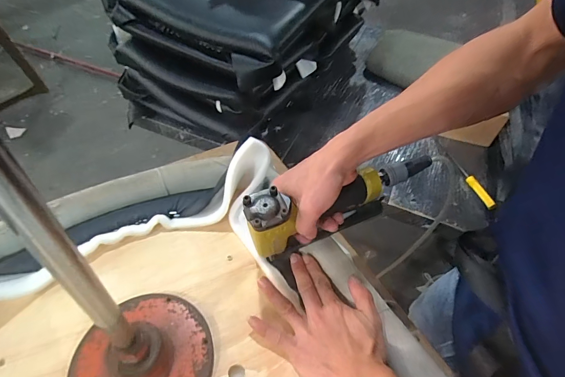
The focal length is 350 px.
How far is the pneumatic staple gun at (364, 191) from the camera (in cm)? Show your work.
Opposite edges: (246, 221), (432, 163)
True size ≈ 24.9 cm
Size in the image = √((432 - 246)² + (221 - 163)²) = 195 px
Distance from the camera = focal length · true size / size in the image = 350 · 24.9 / 195 = 44.7 cm
